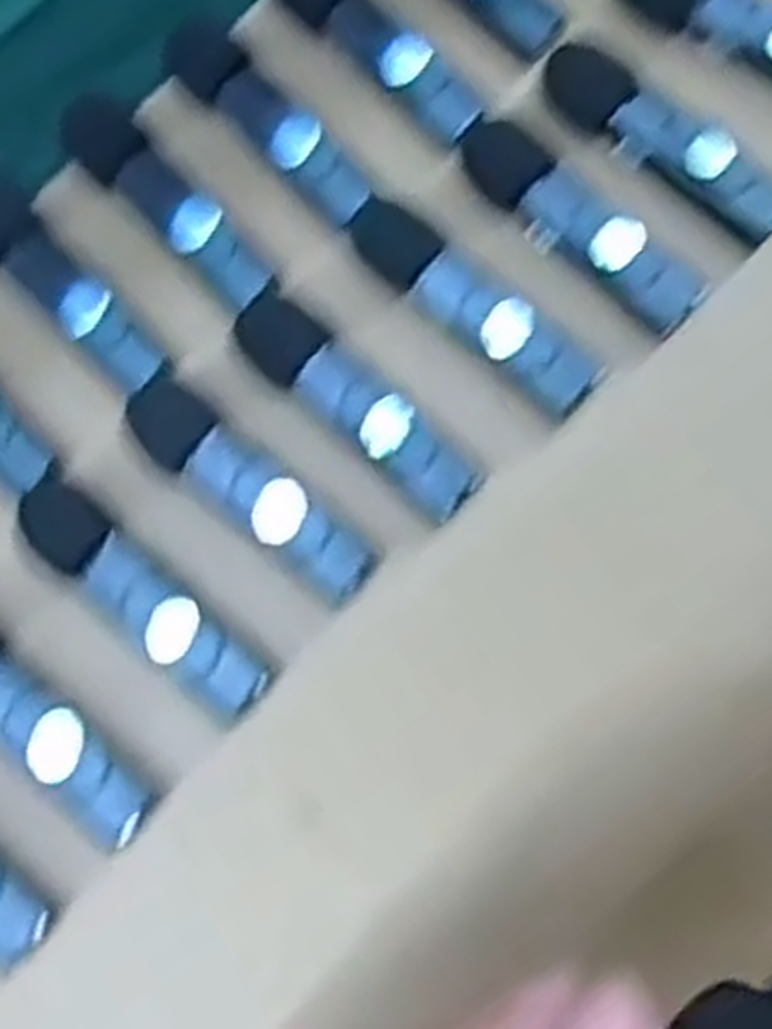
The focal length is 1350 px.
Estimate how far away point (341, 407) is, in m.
0.291
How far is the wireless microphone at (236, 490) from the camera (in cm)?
29.4
